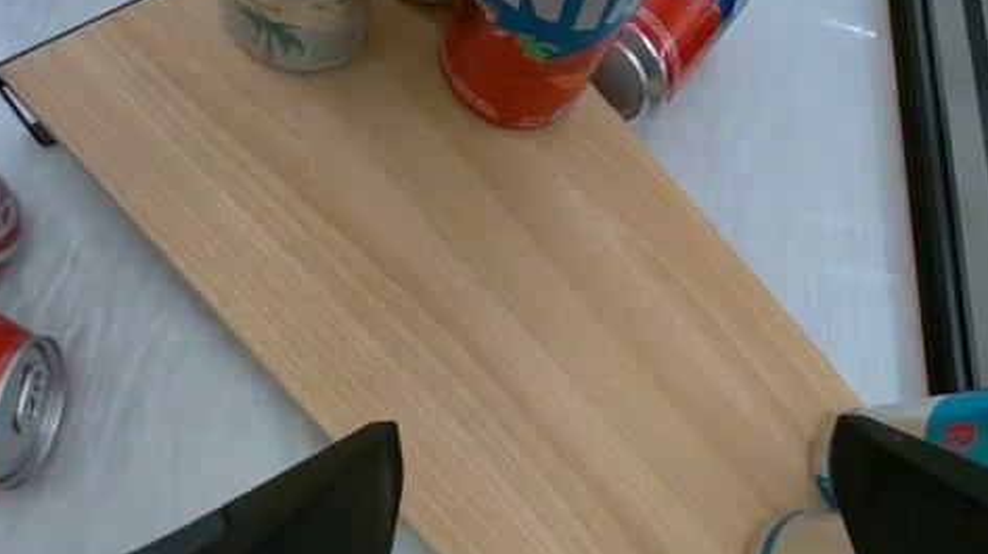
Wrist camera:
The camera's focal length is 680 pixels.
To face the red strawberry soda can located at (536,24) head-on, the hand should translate 0.6 inches to the left and 3.0 inches up.
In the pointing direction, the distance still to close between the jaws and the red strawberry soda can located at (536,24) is 6.1 inches.
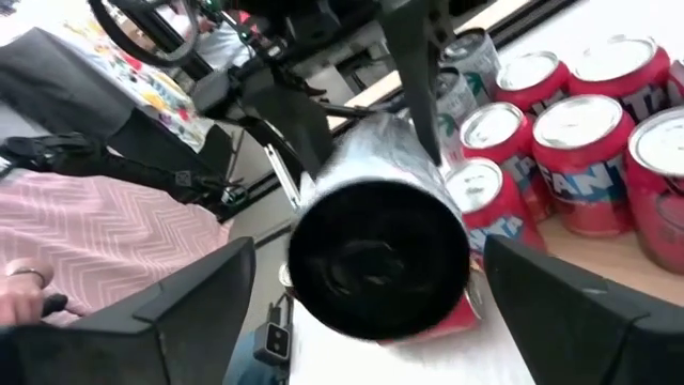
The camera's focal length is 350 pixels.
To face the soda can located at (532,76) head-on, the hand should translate 6.6 inches to the right and 1.8 inches up.
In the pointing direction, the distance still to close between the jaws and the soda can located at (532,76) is 9.4 inches.
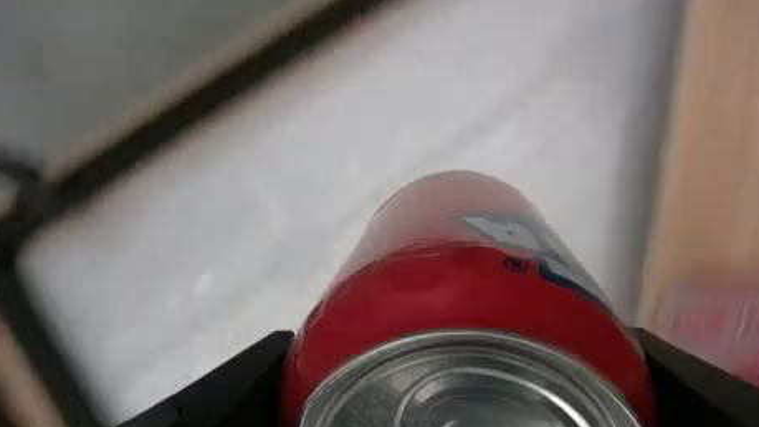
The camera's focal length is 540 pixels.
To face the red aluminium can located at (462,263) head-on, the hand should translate 0.0 inches to the right and 1.1 inches up.
